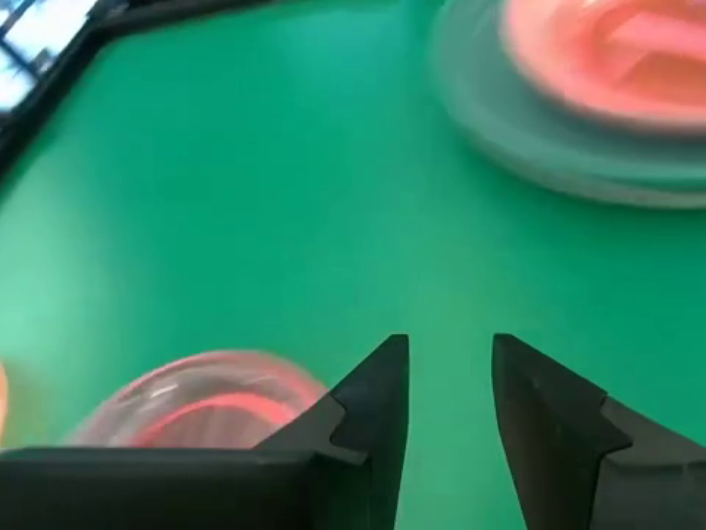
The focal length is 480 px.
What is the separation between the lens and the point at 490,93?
0.26 meters

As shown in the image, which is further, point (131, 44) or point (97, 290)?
point (131, 44)

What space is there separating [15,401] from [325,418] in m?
0.28

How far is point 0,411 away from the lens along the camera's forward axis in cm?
27.6

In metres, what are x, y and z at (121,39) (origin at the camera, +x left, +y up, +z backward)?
(0.242, 0.238, -0.529)

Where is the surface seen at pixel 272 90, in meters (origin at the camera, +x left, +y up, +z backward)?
(0.061, 0.135, -0.378)

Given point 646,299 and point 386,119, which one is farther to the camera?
point 386,119

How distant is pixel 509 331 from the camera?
0.664 ft

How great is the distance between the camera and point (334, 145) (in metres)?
0.32

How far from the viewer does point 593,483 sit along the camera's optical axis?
5.7 cm

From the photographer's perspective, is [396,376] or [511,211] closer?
[396,376]

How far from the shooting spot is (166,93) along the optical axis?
42.9 cm

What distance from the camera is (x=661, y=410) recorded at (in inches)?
6.47

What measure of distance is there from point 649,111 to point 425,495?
0.20 metres

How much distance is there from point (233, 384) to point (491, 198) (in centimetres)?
15.9

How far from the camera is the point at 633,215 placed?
21.3cm

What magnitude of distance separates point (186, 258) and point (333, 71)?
180mm

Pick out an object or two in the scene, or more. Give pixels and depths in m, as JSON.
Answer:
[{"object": "small pink plate", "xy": [211, 398], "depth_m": 0.228}]
